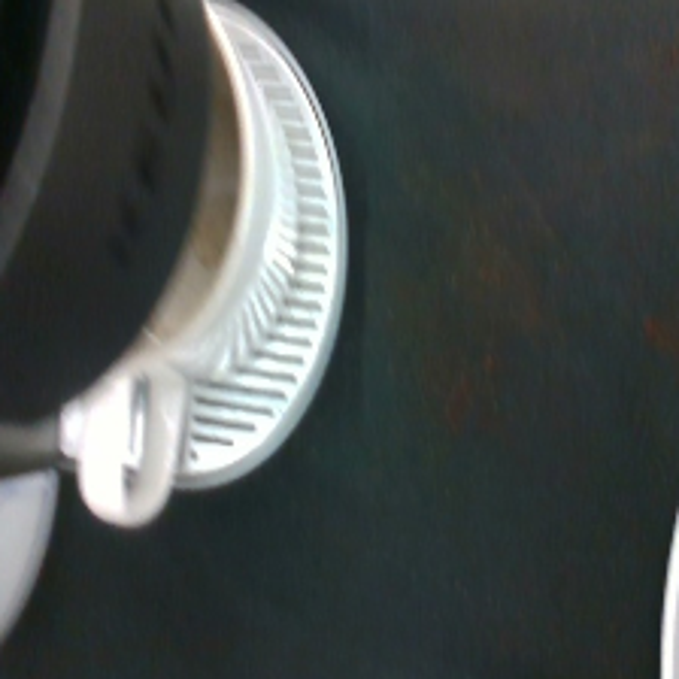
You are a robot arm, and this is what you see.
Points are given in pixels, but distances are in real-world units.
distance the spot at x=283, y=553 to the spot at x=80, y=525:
4.0 inches
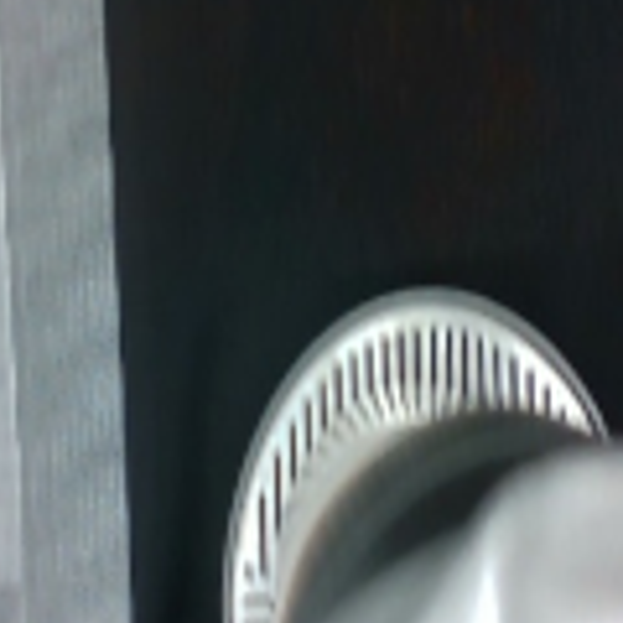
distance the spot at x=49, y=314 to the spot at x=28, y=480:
1.7 inches
